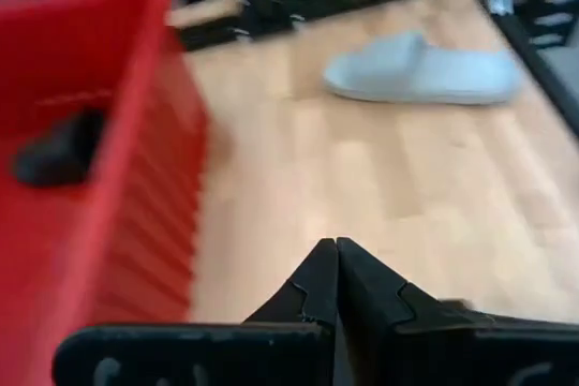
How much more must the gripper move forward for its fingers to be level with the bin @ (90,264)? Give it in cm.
About 8.7 cm along the axis.
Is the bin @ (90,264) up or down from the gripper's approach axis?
Shift down.
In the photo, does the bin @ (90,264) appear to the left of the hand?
yes
